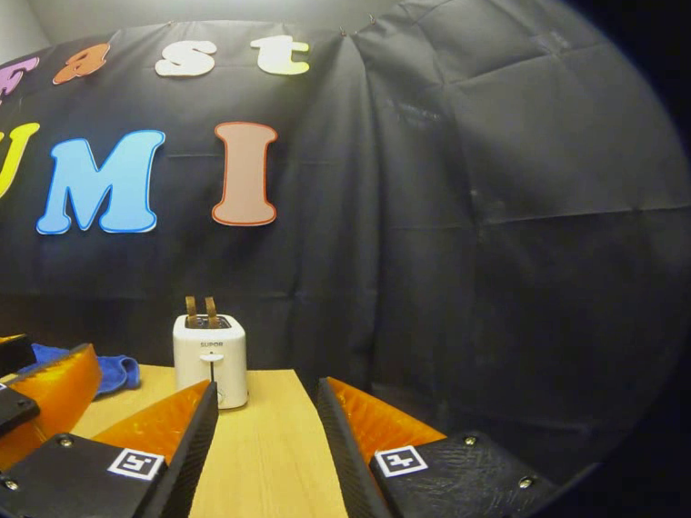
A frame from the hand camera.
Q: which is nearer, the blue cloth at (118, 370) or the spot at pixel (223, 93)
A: The blue cloth at (118, 370).
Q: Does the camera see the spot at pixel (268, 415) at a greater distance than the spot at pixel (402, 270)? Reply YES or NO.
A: NO.
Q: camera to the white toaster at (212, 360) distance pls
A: Around 372 mm.
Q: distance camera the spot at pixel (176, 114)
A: Around 605 mm.
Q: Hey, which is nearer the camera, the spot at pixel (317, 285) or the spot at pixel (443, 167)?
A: The spot at pixel (443, 167).
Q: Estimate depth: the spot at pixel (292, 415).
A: Around 398 mm.
